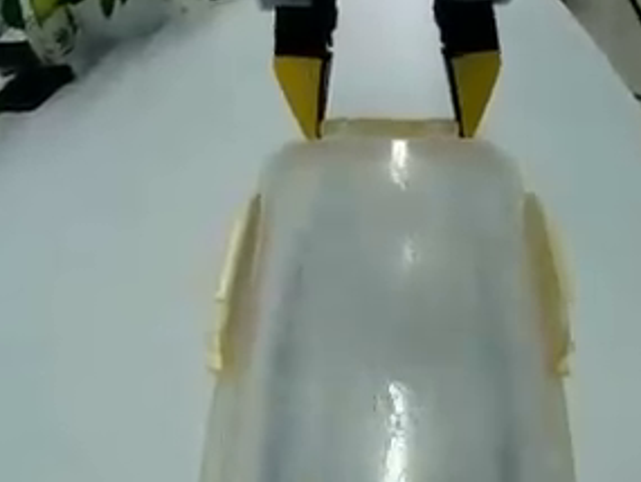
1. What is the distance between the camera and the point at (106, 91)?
47.4 cm
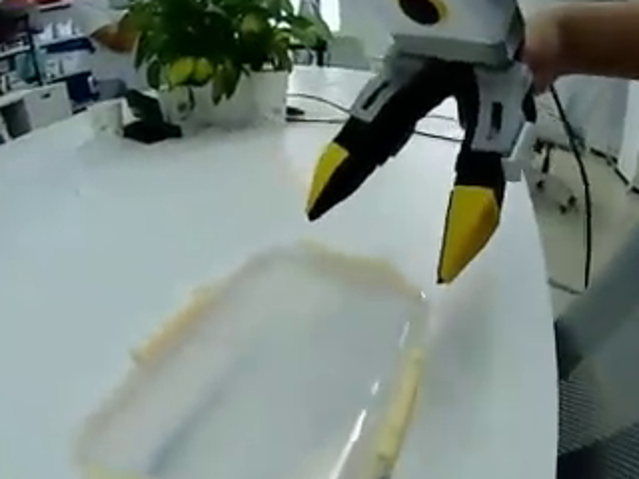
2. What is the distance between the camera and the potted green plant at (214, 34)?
69.5 cm
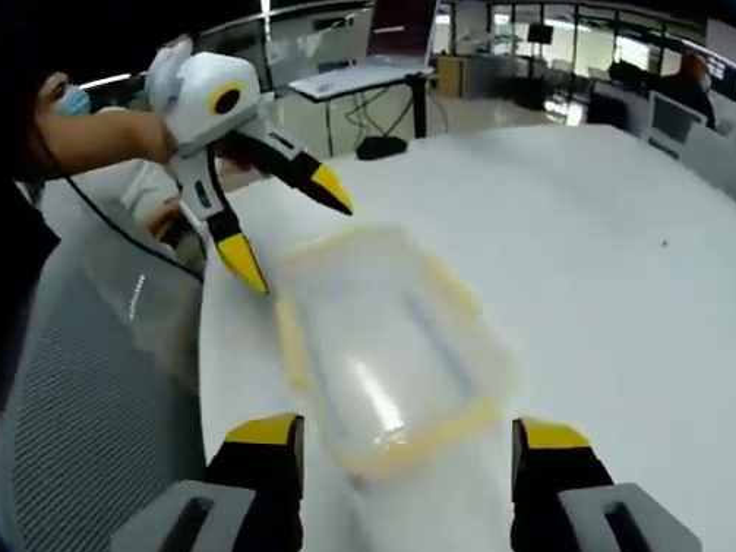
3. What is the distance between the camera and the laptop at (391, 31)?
61.3 cm
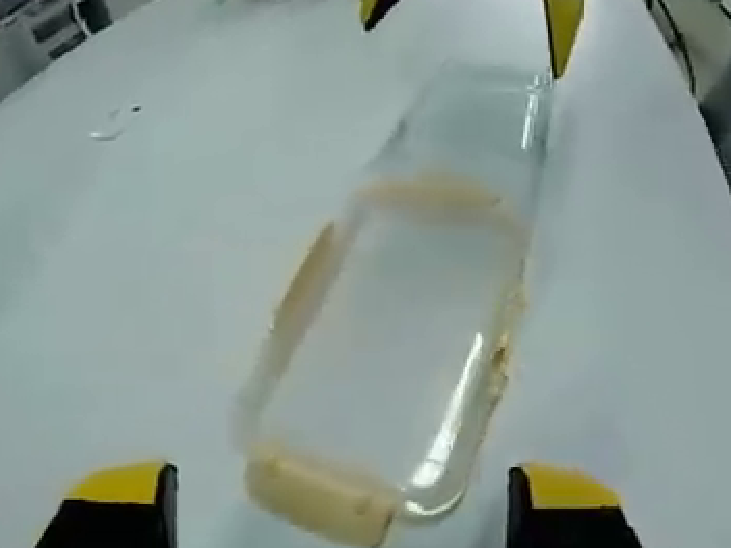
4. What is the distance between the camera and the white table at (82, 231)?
30.2 cm
